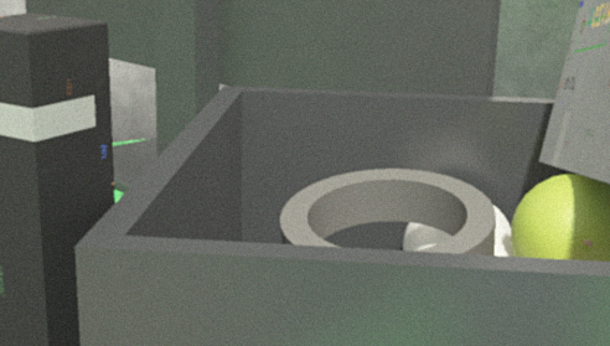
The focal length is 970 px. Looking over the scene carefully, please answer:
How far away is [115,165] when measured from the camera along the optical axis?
839 millimetres

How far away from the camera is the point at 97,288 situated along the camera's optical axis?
33.3 cm

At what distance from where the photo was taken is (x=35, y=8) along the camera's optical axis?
1000mm

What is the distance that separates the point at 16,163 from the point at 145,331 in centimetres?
7.7

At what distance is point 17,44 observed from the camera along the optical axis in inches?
13.11

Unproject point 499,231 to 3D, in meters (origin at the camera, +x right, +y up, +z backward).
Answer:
(0.106, -0.032, -0.527)

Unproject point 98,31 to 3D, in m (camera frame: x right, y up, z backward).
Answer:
(-0.076, 0.052, -0.358)

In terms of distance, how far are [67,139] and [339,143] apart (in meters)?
0.28

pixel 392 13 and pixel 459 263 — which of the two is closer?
pixel 459 263

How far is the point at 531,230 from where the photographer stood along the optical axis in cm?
46.7

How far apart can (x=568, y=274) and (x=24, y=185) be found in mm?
193

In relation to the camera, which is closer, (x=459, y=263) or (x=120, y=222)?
(x=459, y=263)

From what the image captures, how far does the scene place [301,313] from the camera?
0.33 m

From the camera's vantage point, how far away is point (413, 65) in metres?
0.65

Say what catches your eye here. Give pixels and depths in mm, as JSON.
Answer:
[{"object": "box", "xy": [32, 228], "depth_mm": 351}, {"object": "monitor", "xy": [275, 8], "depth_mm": 741}]

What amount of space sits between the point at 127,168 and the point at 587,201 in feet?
1.55

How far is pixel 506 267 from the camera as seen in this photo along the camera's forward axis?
32.0cm
